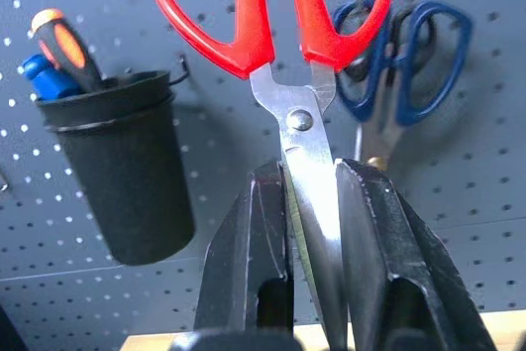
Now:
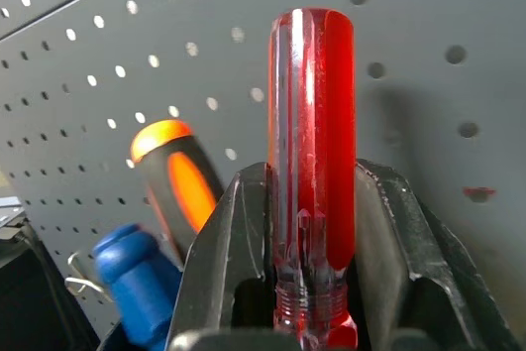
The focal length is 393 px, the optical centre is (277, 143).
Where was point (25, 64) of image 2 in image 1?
out of view
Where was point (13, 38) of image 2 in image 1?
out of view
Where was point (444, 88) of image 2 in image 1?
out of view
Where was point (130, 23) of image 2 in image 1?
out of view
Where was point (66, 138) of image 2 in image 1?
out of view
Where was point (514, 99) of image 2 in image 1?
out of view
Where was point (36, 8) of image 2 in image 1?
out of view
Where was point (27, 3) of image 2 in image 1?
out of view
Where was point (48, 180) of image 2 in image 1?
out of view
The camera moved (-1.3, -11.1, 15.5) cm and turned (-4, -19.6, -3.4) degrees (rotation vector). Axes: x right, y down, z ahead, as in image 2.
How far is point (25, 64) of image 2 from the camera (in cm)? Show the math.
Same point in image 1: out of view, so can't triangulate
Estimated depth ~ 24.4 cm
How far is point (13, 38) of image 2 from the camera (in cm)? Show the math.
Same point in image 1: out of view, so can't triangulate
Estimated depth ~ 23.9 cm
